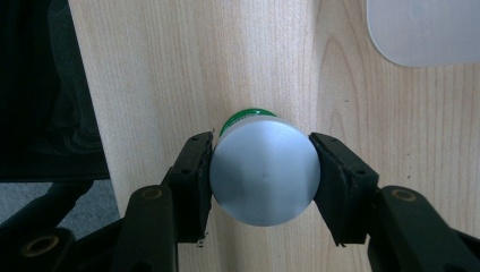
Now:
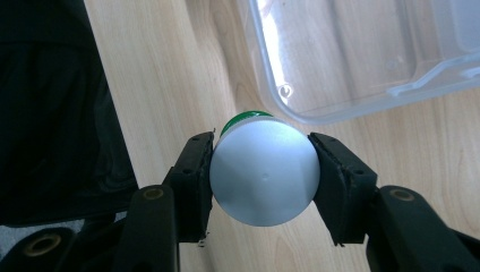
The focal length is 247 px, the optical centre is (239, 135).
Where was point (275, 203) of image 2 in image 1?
moved
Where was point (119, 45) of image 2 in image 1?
out of view
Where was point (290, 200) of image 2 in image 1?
moved
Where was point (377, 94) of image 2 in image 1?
out of view
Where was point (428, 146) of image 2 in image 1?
out of view
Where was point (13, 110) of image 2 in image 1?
out of view
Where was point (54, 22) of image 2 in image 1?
out of view
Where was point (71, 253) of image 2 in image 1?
on the gripper
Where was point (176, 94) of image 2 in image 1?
out of view
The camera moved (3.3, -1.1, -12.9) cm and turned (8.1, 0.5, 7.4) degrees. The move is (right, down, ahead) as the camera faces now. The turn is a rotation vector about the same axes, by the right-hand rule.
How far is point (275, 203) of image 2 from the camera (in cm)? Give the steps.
Match in image 1: it moved, so can't triangulate
Depth ≈ 8.8 cm
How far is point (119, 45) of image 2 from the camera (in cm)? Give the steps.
Match in image 1: out of view, so can't triangulate
Depth ≈ 25.5 cm
